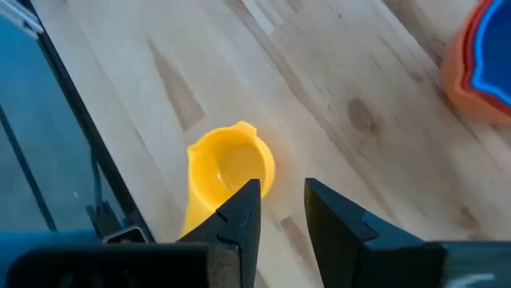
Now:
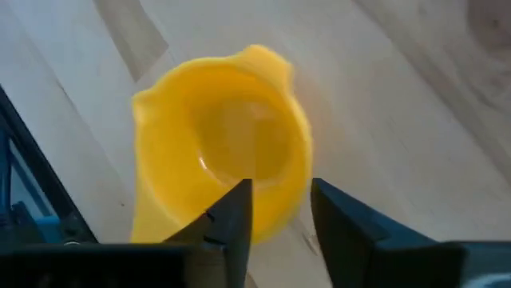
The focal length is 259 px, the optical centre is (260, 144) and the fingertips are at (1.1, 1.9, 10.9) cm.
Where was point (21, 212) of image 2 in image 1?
[107, 207]
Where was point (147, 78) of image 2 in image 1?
[191, 131]
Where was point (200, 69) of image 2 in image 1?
[219, 133]
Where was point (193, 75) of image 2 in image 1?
[216, 136]
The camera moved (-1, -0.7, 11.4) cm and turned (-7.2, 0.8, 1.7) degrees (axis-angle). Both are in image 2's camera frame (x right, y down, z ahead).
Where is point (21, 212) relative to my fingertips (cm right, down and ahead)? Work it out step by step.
In image 1: (107, 207)
Lens distortion: small
Corrected for the turn = (107, 207) rotated by (7.2, -0.8, -1.7) degrees = (107, 178)
Shift in x = 107 - 21 = 86 px
Pixels from centre = 107 - 260 = -153 px
Depth = (focal length × move right - pixels from centre × move ahead) / shift = (259 × (-1) - (-153) × 11.4) / 86 = (-259 - (-1744.2)) / 86 = 1485.2 / 86 = 17.3 cm
Right of the camera ≈ -16.2 cm
Down from the camera ≈ 4.5 cm
Offset = (right, down, depth) - fingertips = (-16.2, 4.5, 17.3) - (1.1, 1.9, 10.9) = (-17.3, 2.6, 6.4) cm
Between the fingers? no
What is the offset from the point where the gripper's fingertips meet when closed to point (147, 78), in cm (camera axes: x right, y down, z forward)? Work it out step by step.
In image 1: (191, 131)
Lens distortion: small
Corrected for the turn = (191, 131) rotated by (7.2, -0.8, -1.7) degrees = (185, 100)
Shift in x = 185 - 147 = 38 px
Pixels from centre = 185 - 260 = -75 px
Depth = (focal length × move right - pixels from centre × move ahead) / shift = (259 × (-1) - (-75) × 11.4) / 38 = (-259 - (-855)) / 38 = 596 / 38 = 15.7 cm
Right of the camera = (x - centre x) × depth / focal length = (147 - 260) × 15.7 / 259 = -6.8 cm
Down from the camera = (y - centre y) × depth / focal length = (78 - 144) × 15.7 / 259 = -4.0 cm
Offset = (right, down, depth) - fingertips = (-6.8, -4.0, 15.7) - (1.1, 1.9, 10.9) = (-7.9, -5.9, 4.8) cm
Between the fingers? no
